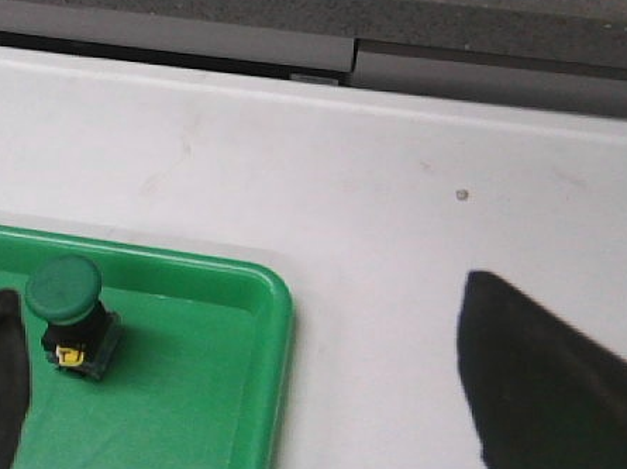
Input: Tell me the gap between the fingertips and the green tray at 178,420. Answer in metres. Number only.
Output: 0.296
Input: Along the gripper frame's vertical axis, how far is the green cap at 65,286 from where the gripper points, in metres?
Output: 0.121 down
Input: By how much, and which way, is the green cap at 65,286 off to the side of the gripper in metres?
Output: 0.091 to the left
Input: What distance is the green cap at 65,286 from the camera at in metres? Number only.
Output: 0.353
